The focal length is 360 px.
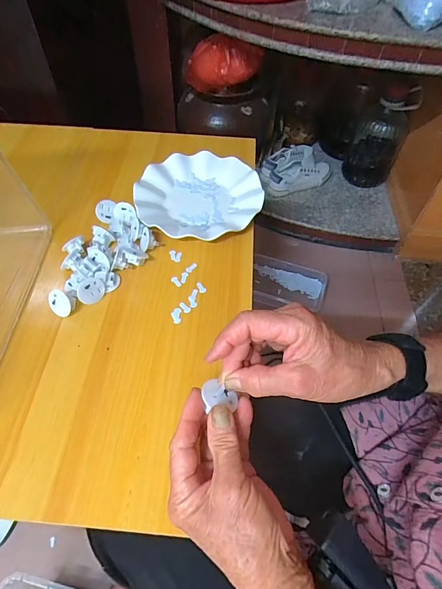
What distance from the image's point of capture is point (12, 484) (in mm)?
320

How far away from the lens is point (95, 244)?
1.535ft

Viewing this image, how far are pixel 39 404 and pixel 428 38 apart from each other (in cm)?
93.1

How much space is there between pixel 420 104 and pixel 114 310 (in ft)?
3.545

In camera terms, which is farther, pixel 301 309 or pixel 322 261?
pixel 322 261

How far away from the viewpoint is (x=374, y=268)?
3.826ft

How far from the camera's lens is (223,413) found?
11.03 inches

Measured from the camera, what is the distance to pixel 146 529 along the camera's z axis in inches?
12.04

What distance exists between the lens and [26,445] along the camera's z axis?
13.37 inches

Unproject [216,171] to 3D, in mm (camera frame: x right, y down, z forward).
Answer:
(-7, -197, 574)

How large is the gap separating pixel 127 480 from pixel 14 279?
0.282 m

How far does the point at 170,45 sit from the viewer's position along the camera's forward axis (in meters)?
1.163

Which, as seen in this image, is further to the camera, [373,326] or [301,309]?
[373,326]

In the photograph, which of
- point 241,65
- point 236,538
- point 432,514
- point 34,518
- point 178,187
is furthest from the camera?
point 241,65

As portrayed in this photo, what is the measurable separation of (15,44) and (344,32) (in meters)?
0.645

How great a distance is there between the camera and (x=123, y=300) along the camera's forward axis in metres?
0.440

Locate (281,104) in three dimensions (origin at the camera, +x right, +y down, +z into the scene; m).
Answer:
(0.209, -0.664, 1.248)

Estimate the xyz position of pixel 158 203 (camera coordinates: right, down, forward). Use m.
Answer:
(-0.093, -0.135, 0.533)

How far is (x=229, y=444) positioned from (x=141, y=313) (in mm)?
208

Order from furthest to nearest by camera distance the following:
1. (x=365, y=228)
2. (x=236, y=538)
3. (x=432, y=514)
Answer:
(x=365, y=228), (x=432, y=514), (x=236, y=538)

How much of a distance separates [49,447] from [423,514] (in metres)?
0.322

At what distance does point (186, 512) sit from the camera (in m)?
0.260

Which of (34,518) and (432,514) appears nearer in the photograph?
(432,514)
